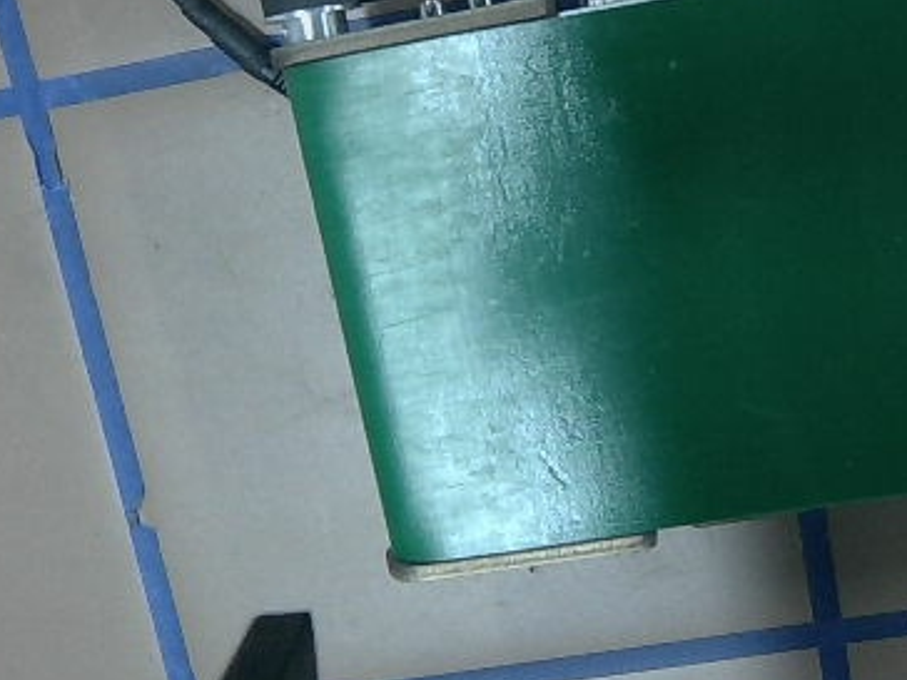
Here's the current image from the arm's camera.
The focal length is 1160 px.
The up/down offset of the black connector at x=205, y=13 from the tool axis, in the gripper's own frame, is 99mm up.
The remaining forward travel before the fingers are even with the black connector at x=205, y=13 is 234mm.
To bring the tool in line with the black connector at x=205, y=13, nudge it left.
